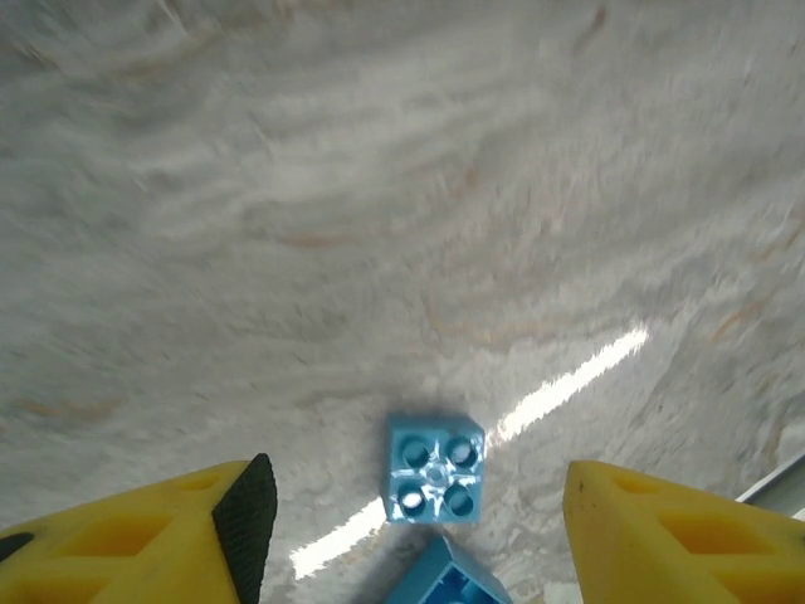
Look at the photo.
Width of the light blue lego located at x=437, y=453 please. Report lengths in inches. 1.3 inches
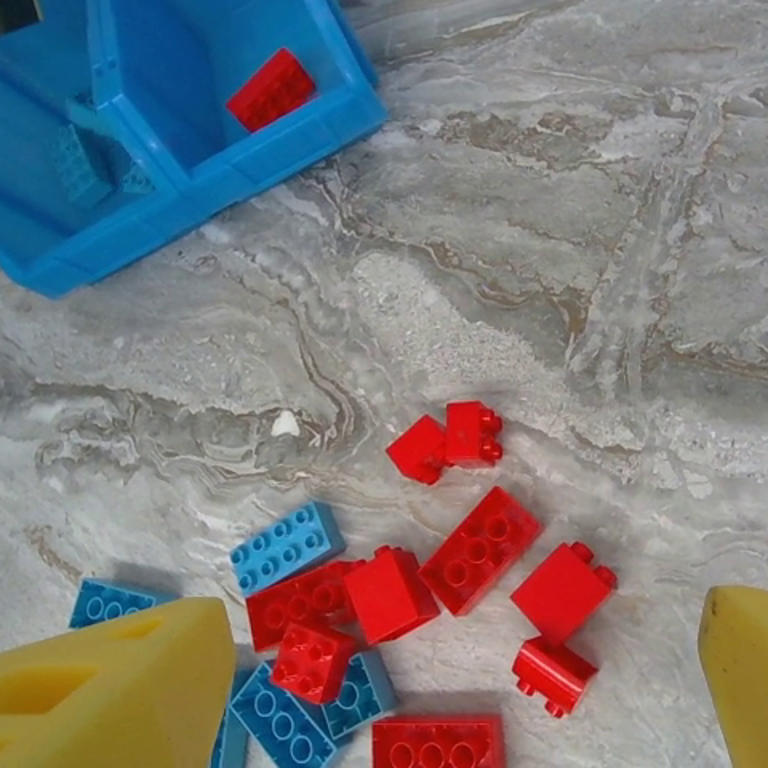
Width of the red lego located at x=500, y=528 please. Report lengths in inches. 1.4 inches
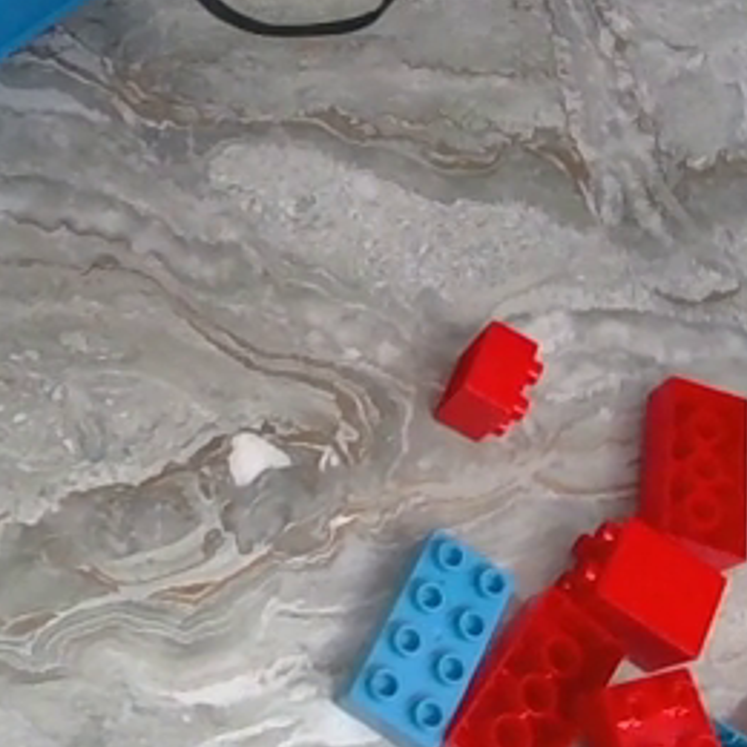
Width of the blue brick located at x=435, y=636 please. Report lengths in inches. 1.2 inches
